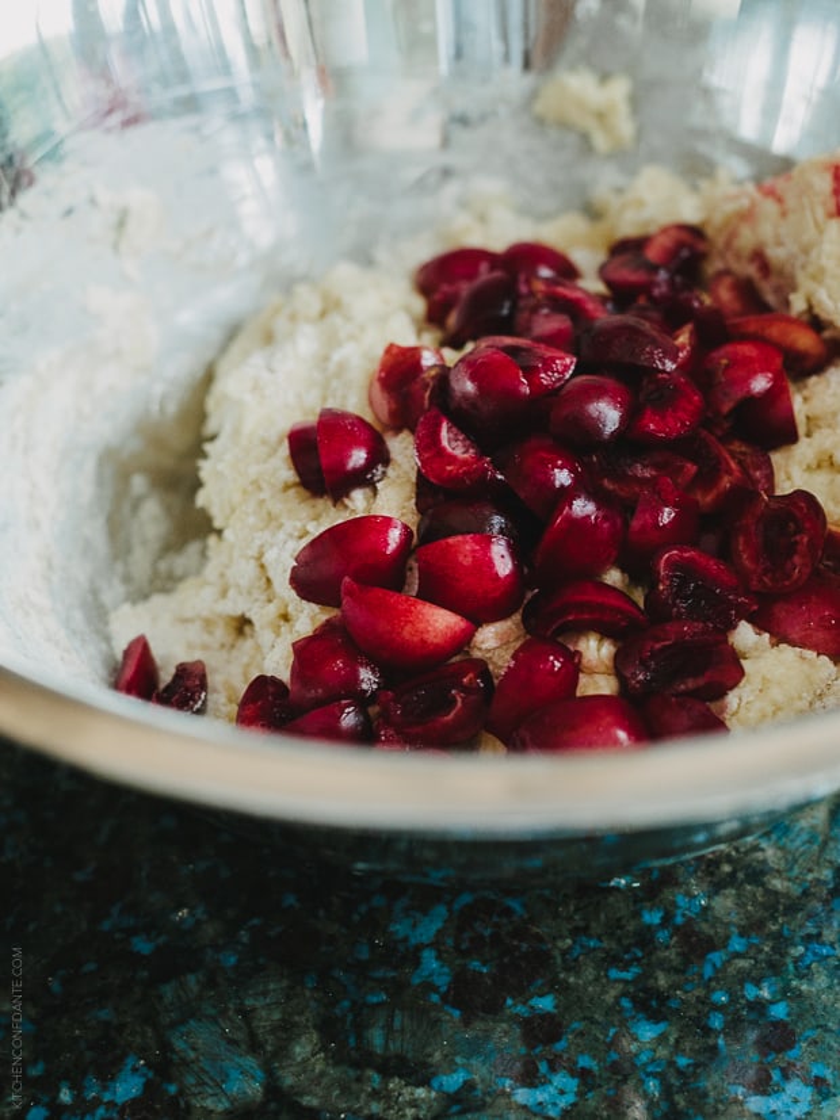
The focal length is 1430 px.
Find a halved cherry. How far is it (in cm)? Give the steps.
Pixel: (581, 726)
Edge pixels: (511, 734), (644, 721)
Apparent size = sqrt((644 - 511)^2 + (734 - 721)^2) = 134 px
True size: about 2.4 cm
Distance = focal length * true size / apparent size = 1430 * 2.4 / 134 = 25.6 cm
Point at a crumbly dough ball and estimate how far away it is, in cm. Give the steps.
Pixel: (590, 107)
Edge pixels: (541, 87), (636, 127)
Apparent size = sqrt((636 - 541)^2 + (127 - 87)^2) = 103 px
True size: about 2.7 cm
Distance = focal length * true size / apparent size = 1430 * 2.7 / 103 = 37.5 cm
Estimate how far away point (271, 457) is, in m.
0.319
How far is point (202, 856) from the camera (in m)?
0.286
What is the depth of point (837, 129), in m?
0.354
